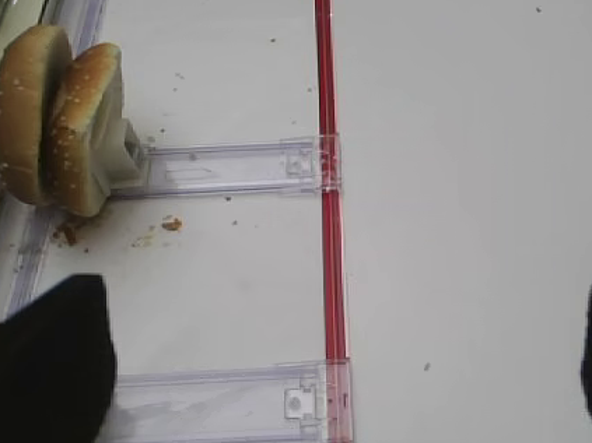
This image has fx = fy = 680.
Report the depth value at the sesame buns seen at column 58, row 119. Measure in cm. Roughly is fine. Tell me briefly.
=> Roughly 33 cm from the viewpoint.
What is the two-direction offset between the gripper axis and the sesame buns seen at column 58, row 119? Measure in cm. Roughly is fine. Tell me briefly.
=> Shift 14 cm to the left and 4 cm down.
